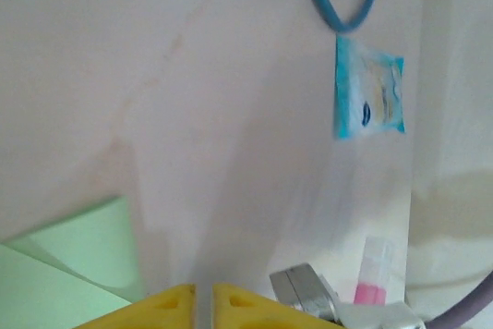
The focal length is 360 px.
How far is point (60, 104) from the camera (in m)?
0.143
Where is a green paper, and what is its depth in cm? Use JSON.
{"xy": [11, 297], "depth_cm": 13.5}
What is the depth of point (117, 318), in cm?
7.3
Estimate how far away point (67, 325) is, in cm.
15.4
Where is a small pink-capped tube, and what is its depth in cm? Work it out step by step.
Position in the image: (375, 271)
Opposite edges: (360, 269), (389, 274)
Span in pixels = √((389 - 360)² + (274 - 269)²) = 29 px
Physical span ≈ 3.6 cm
Depth = focal length · physical span / span in pixels = 360 · 3.6 / 29 = 44.7 cm
